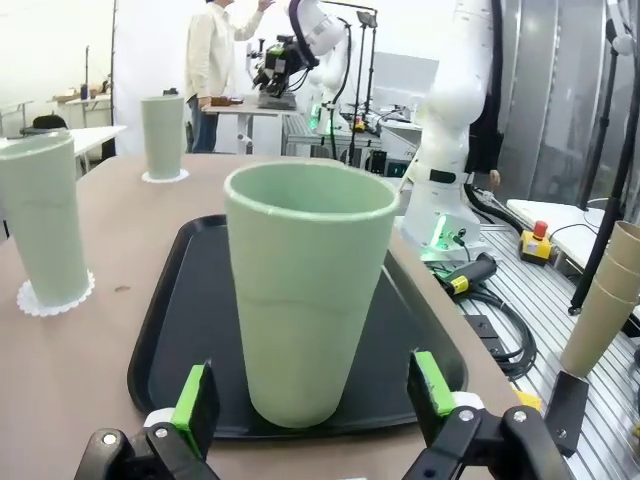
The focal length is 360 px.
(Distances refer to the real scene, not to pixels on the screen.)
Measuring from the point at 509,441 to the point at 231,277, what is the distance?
31.8cm

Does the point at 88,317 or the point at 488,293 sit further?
the point at 488,293

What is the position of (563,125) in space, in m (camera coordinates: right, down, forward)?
(2.024, -0.994, 2.350)

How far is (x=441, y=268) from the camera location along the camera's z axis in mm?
697

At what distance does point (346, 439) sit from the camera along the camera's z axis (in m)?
0.208

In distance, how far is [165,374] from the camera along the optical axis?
0.233 meters

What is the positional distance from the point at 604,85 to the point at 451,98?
2440 millimetres

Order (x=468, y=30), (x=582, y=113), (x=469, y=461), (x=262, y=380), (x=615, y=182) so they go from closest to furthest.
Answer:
(x=469, y=461)
(x=262, y=380)
(x=615, y=182)
(x=468, y=30)
(x=582, y=113)

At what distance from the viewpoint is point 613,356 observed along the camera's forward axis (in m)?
0.486

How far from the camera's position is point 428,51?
2.839 m

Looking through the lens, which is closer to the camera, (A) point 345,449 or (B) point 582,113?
(A) point 345,449

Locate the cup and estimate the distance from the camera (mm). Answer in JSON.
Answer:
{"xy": [308, 300], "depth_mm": 159}

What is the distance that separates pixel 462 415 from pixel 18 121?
4545 millimetres

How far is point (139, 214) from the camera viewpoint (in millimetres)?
508

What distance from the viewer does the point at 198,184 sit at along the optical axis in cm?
65.5

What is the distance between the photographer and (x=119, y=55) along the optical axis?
2.430 m

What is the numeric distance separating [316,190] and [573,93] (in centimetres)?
309.4

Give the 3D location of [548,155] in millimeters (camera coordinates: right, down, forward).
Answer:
(1975, -779, 2560)
